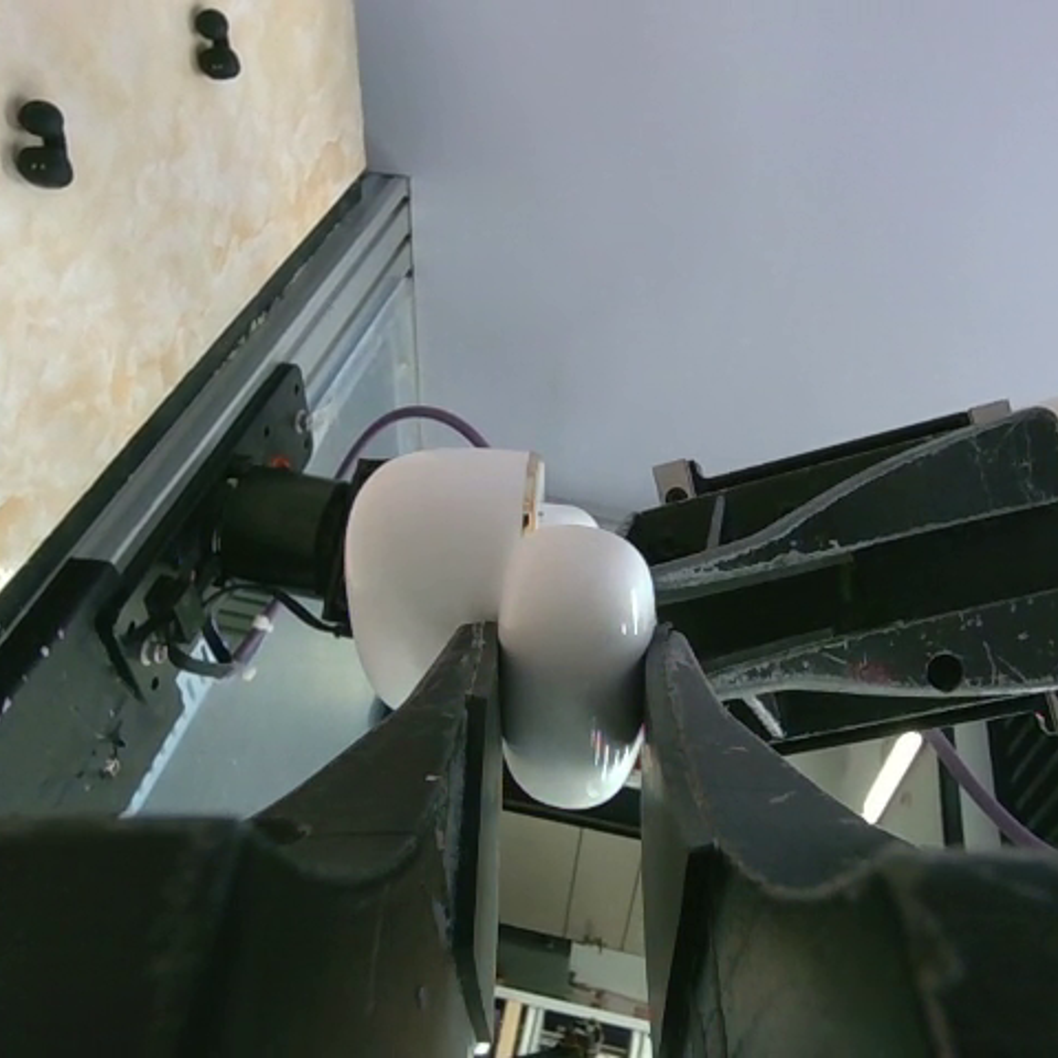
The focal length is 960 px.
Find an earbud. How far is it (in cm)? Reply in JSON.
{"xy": [42, 164], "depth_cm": 31.2}
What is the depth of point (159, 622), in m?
0.438
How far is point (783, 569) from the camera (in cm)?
19.5
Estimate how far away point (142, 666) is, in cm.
43.6
